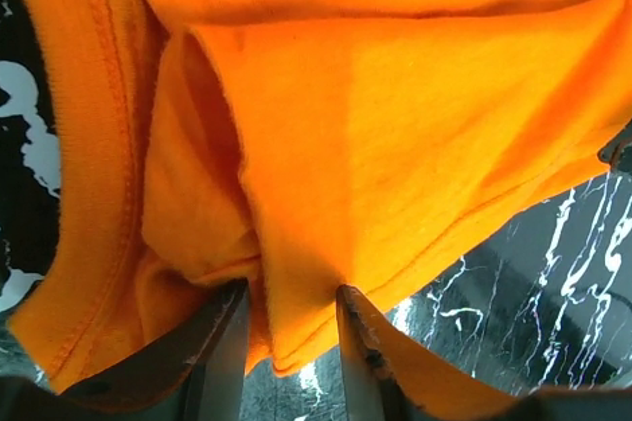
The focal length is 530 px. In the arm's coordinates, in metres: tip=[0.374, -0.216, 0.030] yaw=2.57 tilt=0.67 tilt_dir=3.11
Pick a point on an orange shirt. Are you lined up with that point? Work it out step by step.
Orange shirt: pixel (405, 102)
Going straight down, the gripper lands at: (292, 296)
Offset right in the picture ≈ 0.032 m
Offset up in the picture ≈ 0.052 m
Picture right, in the arm's axes = (cos(yaw), sin(yaw)) = (cos(2.57), sin(2.57)) = (-0.841, 0.541)
Picture up, in the arm's axes = (-sin(yaw), cos(yaw)) = (-0.541, -0.841)
Move = offset right * picture right + offset up * picture up = 0.032 * (-0.841, 0.541) + 0.052 * (-0.541, -0.841) = (-0.055, -0.026) m
New position = tip + move = (0.374, -0.216) + (-0.055, -0.026) = (0.319, -0.242) m
Distance to move = sqrt((-0.055)^2 + (-0.026)^2) = 0.061 m
Lined up (within 0.02 m)? 0.061 >= 0.02, so no
